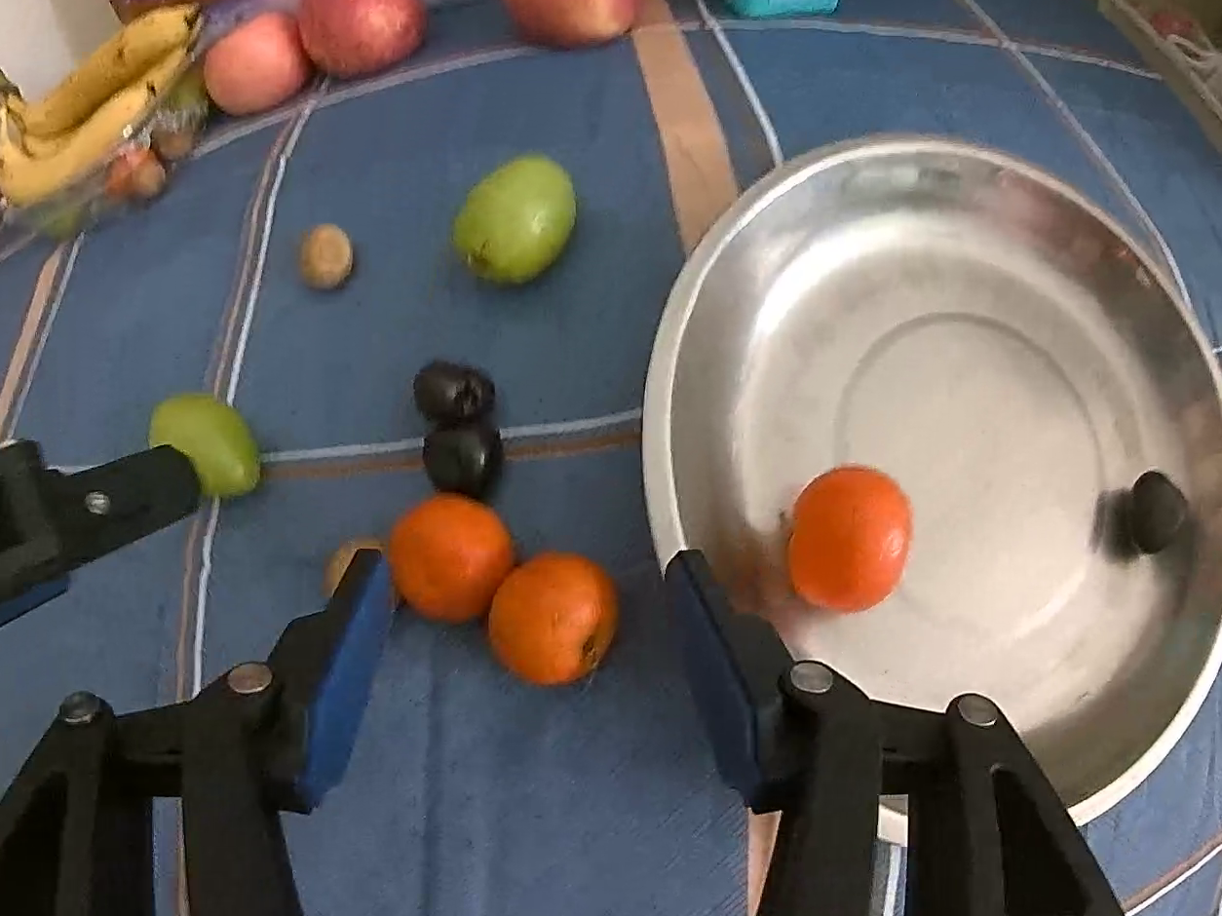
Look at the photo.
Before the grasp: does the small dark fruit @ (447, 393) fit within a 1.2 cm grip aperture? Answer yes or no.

No

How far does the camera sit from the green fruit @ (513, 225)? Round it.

19 cm

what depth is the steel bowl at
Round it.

17 cm

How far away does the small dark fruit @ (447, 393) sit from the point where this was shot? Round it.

18 cm

